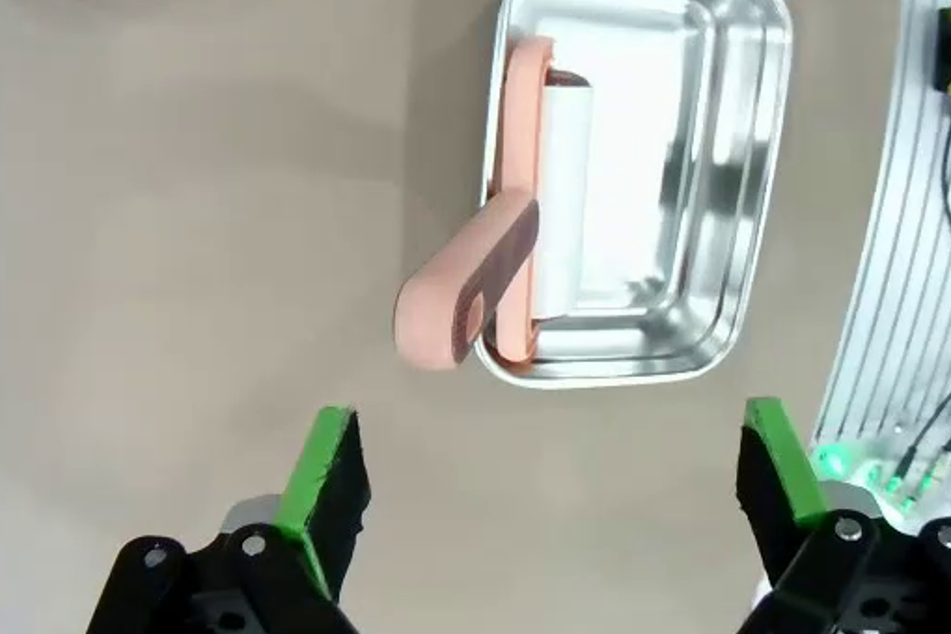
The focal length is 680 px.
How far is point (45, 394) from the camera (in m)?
0.28
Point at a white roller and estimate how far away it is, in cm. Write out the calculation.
Position in the image: (565, 127)
Opposite edges: (556, 316), (568, 74)
Span in the image = √((568 - 556)² + (316 - 74)²) = 242 px
Actual span ≈ 10.3 cm
Distance from the camera = focal length · actual span / span in the image = 680 · 10.3 / 242 = 28.9 cm
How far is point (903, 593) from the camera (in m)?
0.09
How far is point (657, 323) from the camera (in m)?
0.34
